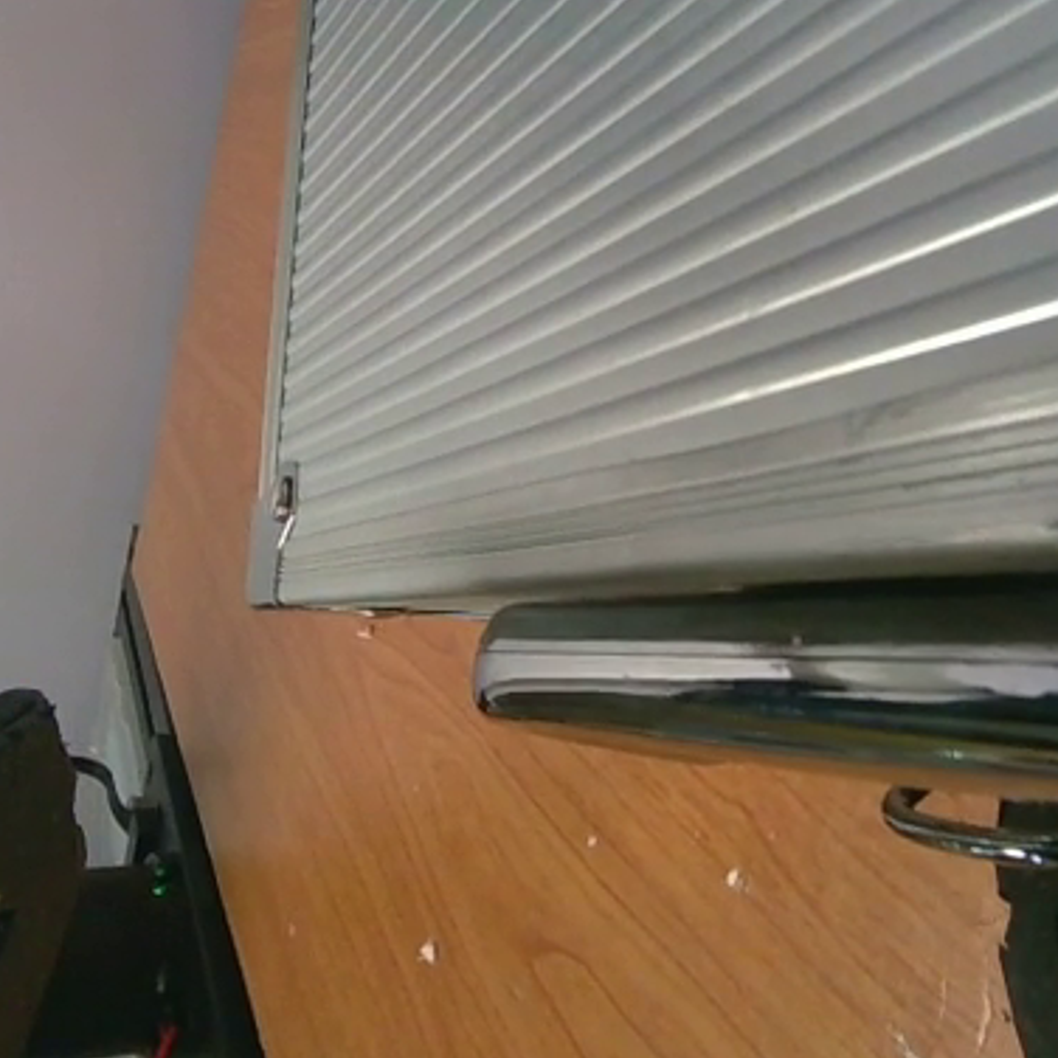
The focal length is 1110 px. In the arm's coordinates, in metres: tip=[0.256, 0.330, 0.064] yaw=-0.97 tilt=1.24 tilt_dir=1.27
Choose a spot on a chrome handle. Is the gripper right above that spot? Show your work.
Chrome handle: at (1022, 848)
Spot straight below the gripper: (547, 755)
Gap right in the image ≈ 0.020 m
Gap up in the image ≈ -0.008 m
Image right, in the arm's axes = (cos(yaw), sin(yaw)) = (cos(-0.97), sin(-0.97)) = (0.565, -0.825)
Image up, in the arm's axes = (-sin(yaw), cos(yaw)) = (0.825, 0.565)
Move = gap right × image right + gap up × image up = 0.020 × (0.565, -0.825) + (-0.008) × (0.825, 0.565) = (0.005, -0.021) m
New position = tip + move = (0.256, 0.330) + (0.005, -0.021) = (0.261, 0.309) m
Length of the move = √(0.005² + (-0.021)²) = 0.022 m
Lined up (within 0.02 m)? 0.022 ≥ 0.02, so no
